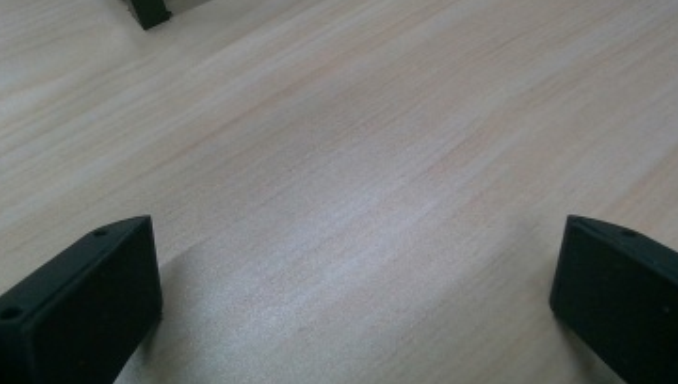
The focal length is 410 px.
1. What's the depth to the surface at (213, 55), in inches? Number only.
6.8
2. Distance from camera: which is greater, the surface at (528, 192) or the surface at (106, 55)?
surface at (106, 55)
3. What's the additional depth of the surface at (645, 61) compared with the surface at (49, 305), in inches? Number only.
4.6
